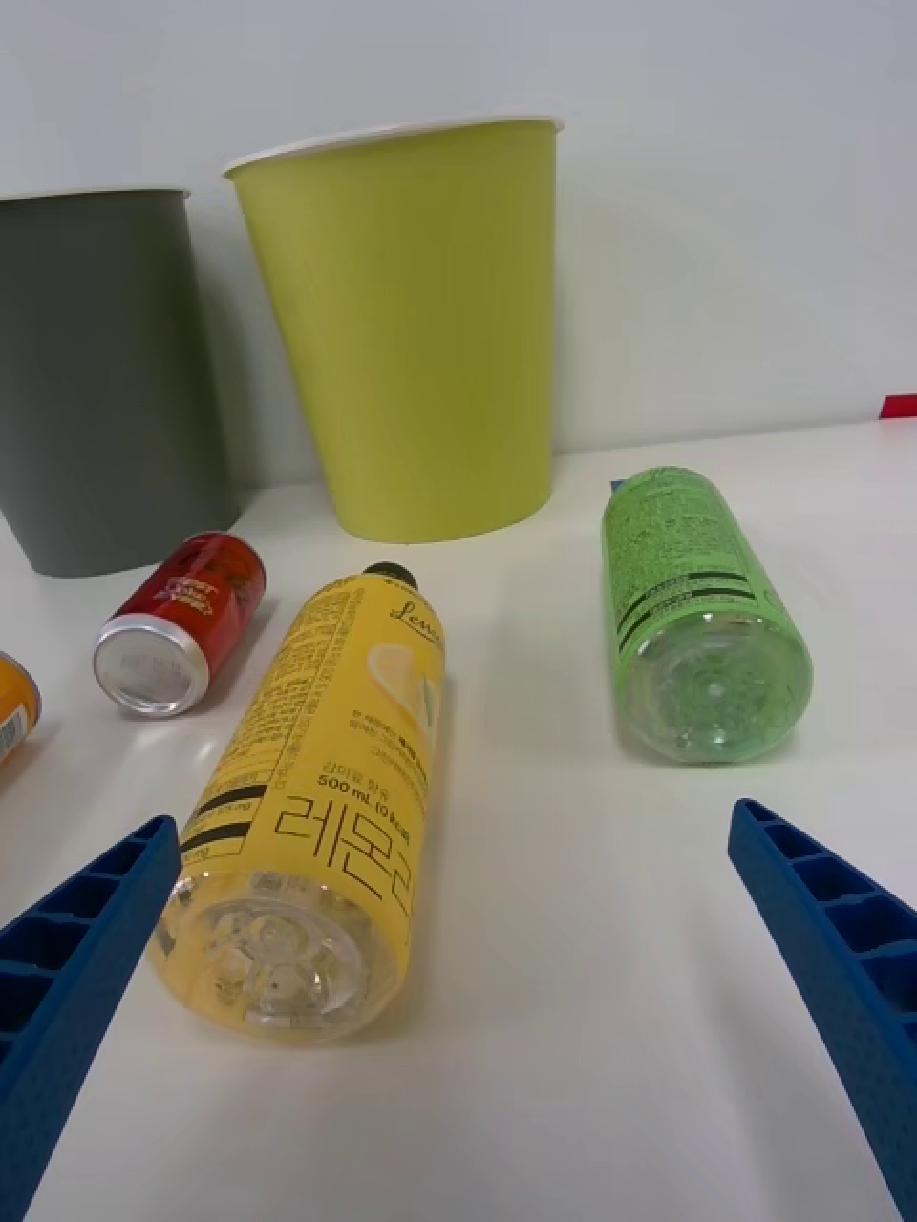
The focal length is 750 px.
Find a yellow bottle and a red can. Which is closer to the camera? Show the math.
Yellow bottle: at (297, 884), depth ≈ 16.6 cm
Red can: at (180, 631), depth ≈ 32.6 cm
Comparison: 16.6 < 32.6
Answer: yellow bottle
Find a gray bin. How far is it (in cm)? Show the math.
Location: (109, 422)
Endpoints: (66, 195), (128, 566)
Apparent span = sqrt((128 - 66)^2 + (566 - 195)^2) = 376 px
Physical span ≈ 22.9 cm
Distance from the camera = focal length * physical span / apparent span = 750 * 22.9 / 376 = 45.7 cm
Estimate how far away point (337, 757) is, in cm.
19.7
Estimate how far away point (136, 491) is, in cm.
50.3
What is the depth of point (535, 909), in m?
0.22
